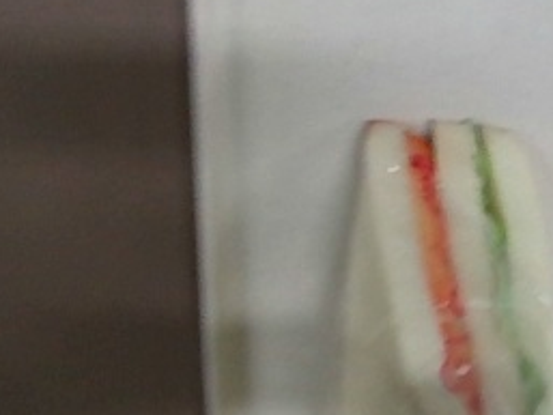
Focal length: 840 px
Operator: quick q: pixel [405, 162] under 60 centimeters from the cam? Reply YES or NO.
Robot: YES.
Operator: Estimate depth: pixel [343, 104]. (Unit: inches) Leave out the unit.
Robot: 10.4
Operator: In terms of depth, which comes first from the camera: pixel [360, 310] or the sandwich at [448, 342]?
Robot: sandwich at [448, 342]
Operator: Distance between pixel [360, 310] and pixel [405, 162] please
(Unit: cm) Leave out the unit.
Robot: 4.8
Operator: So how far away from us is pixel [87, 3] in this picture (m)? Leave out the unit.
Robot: 0.264
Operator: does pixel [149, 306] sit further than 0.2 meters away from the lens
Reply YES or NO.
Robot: YES.
